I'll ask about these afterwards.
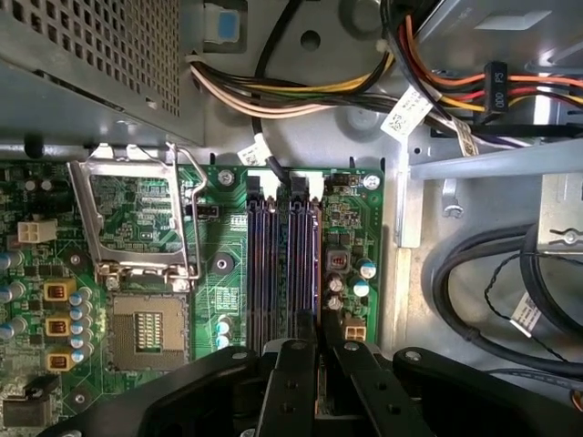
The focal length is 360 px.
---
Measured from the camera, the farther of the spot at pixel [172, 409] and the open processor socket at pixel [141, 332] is the open processor socket at pixel [141, 332].
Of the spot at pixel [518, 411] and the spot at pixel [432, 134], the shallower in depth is the spot at pixel [518, 411].
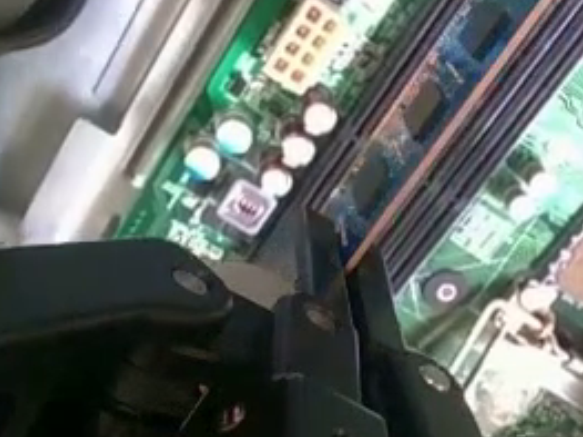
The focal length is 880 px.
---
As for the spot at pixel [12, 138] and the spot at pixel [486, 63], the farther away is the spot at pixel [12, 138].
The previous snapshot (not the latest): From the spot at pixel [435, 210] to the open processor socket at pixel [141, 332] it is 7 in.
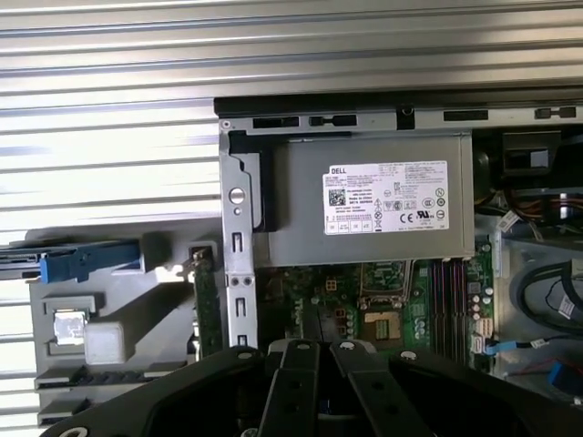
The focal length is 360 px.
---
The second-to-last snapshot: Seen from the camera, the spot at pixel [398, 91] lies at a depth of 8 in.
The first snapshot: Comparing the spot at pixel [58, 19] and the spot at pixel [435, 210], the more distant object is the spot at pixel [435, 210].
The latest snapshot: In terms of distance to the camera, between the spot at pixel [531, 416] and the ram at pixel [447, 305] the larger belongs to the ram at pixel [447, 305].
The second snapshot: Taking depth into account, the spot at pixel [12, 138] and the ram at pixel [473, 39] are 5 in apart.
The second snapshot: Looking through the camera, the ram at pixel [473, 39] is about 8 in away.
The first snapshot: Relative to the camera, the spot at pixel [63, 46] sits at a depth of 3 in.
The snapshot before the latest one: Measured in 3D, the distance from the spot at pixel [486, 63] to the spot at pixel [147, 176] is 3 in.
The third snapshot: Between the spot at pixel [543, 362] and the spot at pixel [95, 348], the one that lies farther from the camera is the spot at pixel [543, 362].
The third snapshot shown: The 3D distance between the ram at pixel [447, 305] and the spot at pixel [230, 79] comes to 13 in.
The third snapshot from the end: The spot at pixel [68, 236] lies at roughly 7 in from the camera.
